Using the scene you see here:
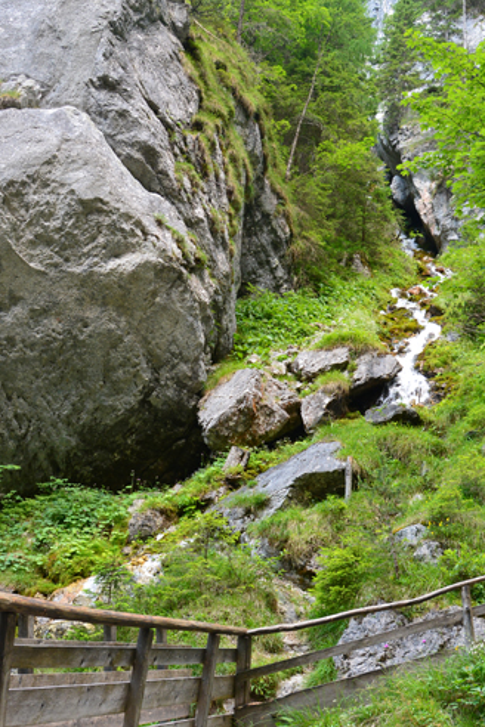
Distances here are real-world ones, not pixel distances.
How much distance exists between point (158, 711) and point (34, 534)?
784cm

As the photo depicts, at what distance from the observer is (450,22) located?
35.3 meters

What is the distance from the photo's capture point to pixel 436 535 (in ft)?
29.8

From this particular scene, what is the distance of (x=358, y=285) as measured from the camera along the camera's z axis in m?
21.6

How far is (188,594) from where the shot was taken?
29.9 ft

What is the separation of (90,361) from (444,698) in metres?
8.95

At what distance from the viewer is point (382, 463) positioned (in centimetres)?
1176

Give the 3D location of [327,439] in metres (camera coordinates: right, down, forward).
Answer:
(1.69, 1.53, 13.20)

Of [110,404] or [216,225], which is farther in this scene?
[216,225]

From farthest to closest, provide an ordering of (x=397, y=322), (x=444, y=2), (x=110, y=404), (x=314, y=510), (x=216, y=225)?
1. (x=444, y=2)
2. (x=397, y=322)
3. (x=216, y=225)
4. (x=110, y=404)
5. (x=314, y=510)

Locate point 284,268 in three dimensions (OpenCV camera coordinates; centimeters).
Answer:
(128, -290, 2039)

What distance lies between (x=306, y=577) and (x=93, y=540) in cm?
388

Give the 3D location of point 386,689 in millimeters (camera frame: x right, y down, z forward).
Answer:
(1365, 3093, 6192)

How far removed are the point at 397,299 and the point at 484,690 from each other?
55.8ft

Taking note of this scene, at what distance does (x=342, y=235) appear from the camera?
77.9 ft

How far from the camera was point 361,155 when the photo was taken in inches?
895

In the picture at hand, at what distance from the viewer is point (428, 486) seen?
11474mm

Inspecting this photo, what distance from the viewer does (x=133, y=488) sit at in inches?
542

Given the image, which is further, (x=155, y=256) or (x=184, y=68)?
(x=184, y=68)

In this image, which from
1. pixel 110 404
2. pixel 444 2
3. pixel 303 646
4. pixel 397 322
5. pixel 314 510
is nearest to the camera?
pixel 303 646

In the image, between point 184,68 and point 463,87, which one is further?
point 184,68

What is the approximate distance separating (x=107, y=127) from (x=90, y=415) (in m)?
5.82

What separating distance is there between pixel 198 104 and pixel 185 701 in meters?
15.0
